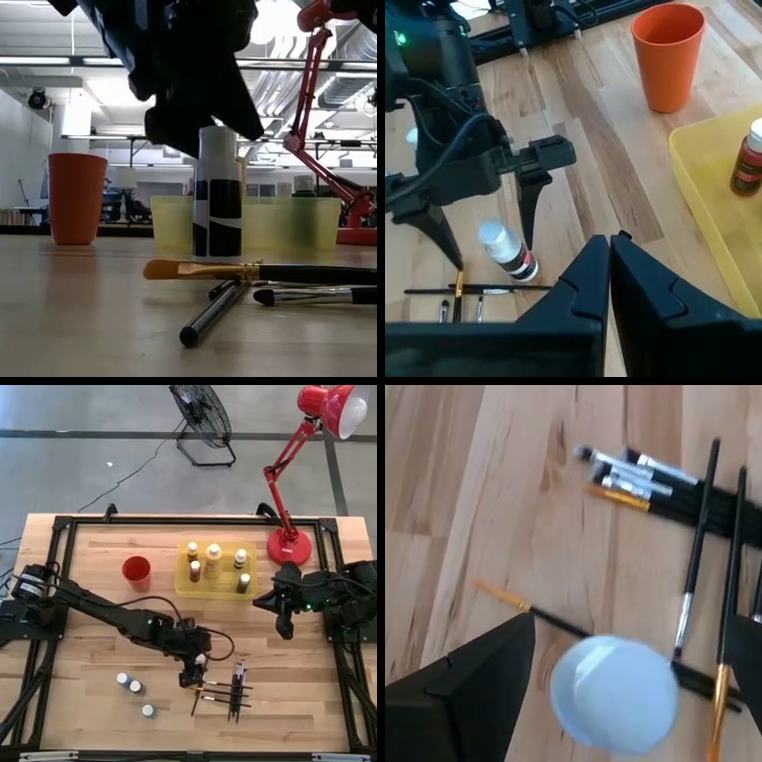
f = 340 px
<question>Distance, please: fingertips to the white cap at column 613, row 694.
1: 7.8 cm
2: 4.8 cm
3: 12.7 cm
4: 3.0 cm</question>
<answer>4</answer>
